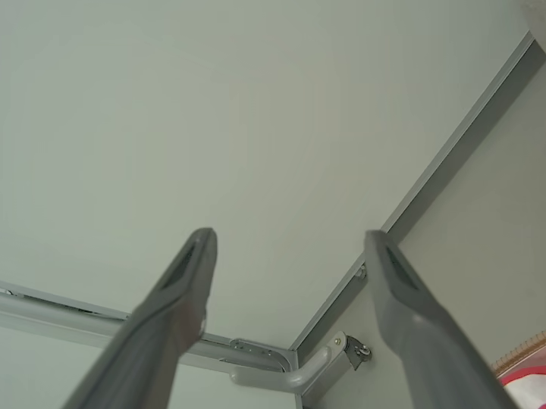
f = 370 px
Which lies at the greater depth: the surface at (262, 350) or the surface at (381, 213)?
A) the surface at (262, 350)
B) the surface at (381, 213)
A) the surface at (262, 350)
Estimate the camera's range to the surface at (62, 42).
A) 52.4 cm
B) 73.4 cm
A) 52.4 cm
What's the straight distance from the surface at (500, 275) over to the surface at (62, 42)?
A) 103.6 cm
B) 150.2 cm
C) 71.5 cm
C) 71.5 cm
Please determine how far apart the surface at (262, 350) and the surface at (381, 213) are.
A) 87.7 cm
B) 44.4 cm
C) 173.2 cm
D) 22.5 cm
B) 44.4 cm
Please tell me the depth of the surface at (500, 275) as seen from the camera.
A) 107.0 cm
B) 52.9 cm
B) 52.9 cm
